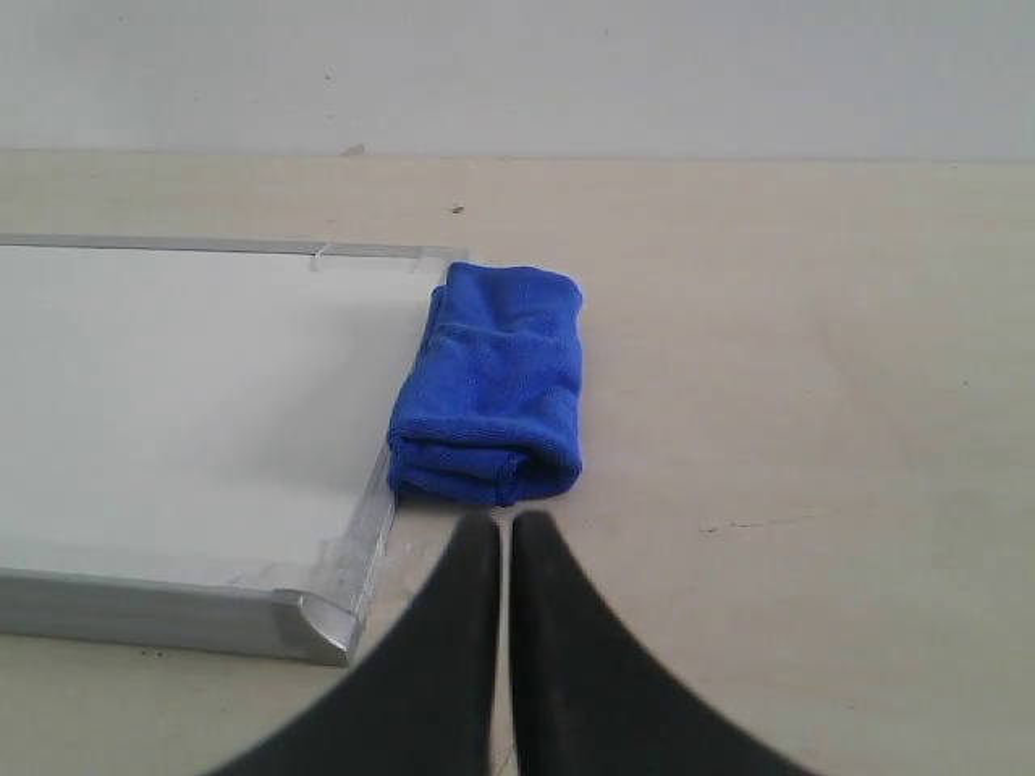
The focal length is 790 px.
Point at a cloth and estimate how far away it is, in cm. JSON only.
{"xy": [490, 387], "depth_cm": 37.8}
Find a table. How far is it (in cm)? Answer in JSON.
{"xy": [807, 324], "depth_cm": 46.0}
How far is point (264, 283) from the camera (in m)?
0.512
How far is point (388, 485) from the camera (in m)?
0.357
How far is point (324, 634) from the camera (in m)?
0.294
